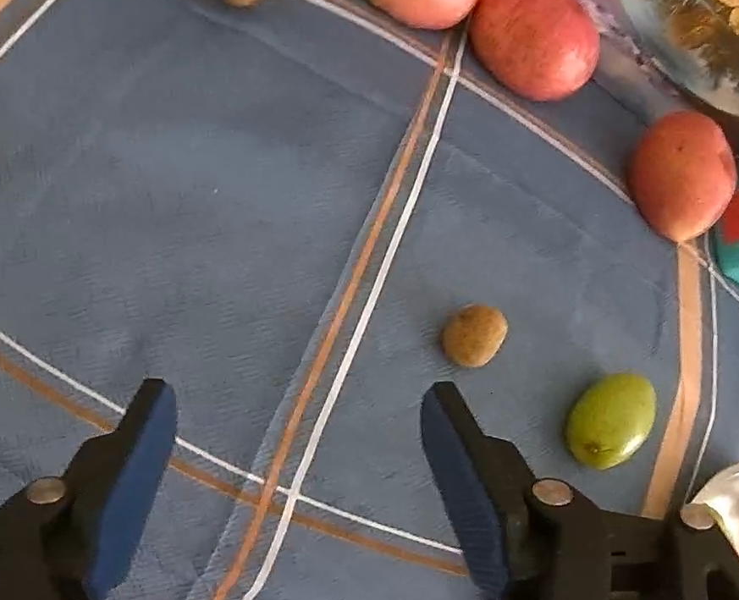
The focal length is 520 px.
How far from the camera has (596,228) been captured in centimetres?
26.7

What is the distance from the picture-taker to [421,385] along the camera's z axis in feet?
0.67

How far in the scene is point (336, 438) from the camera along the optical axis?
187 mm

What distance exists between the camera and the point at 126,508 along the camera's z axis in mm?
76

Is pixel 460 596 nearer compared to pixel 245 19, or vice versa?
pixel 460 596

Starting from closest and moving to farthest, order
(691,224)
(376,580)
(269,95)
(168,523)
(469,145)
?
1. (168,523)
2. (376,580)
3. (269,95)
4. (469,145)
5. (691,224)

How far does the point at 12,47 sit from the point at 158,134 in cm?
8.5

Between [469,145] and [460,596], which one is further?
[469,145]

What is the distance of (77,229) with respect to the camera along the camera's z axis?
16.5 centimetres

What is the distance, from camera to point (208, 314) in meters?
0.18

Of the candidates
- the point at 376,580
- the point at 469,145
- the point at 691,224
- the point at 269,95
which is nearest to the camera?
the point at 376,580

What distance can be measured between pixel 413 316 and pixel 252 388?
7.1 cm

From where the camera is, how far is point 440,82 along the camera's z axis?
249 millimetres

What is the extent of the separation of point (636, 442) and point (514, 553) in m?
0.17

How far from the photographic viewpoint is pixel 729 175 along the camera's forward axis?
0.25m

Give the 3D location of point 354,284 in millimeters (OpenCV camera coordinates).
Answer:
(-6, -6, 204)

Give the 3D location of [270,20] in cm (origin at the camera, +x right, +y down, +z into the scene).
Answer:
(-4.5, -13.4, 22.0)

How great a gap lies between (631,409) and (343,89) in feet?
0.64

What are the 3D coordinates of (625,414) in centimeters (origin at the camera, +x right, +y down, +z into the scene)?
(11.4, 5.2, 20.7)

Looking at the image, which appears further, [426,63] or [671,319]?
[671,319]

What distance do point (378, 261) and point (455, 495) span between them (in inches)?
5.04

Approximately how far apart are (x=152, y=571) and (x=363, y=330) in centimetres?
11.9

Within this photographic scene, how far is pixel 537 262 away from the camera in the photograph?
0.24 meters
